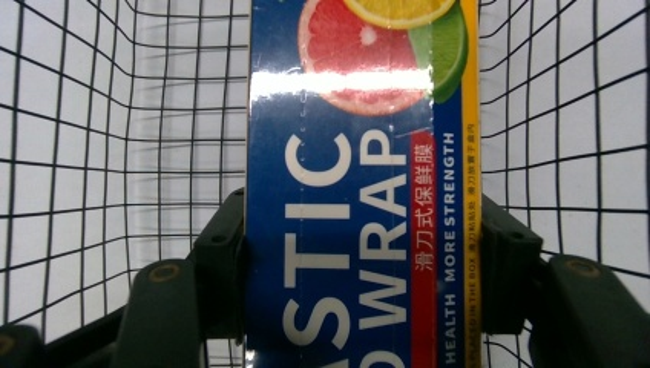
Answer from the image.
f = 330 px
1. Calculate the distance from the plastic wrap box at (361, 190) to the surface at (40, 279). In mm, please. Reply in plain English.
approx 158 millimeters
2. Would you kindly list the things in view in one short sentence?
There is a box of plastic wrap, a black wire basket and a pair of dark gripper fingers.
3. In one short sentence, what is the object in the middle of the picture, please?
It is a mostly blue box of plastic food wrap.
4. what depth is the surface at (433, 258) at
In mm, please. Reply in plain English.
I'd say 68 millimeters.
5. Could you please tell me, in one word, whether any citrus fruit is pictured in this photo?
Yes
